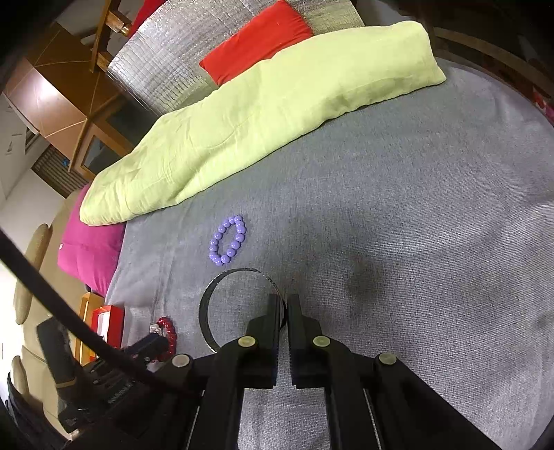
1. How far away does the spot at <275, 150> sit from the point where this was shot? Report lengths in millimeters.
Somewhere near 284 millimeters.
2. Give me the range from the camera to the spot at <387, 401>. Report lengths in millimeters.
The depth is 47 millimeters.
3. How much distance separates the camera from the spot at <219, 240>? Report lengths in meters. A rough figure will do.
Maybe 0.25 meters.
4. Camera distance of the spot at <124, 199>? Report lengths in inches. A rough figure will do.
I'd say 15 inches.
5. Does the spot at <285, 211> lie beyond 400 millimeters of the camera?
Nope.
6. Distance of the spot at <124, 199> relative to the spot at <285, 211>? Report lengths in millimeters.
The distance is about 398 millimeters.
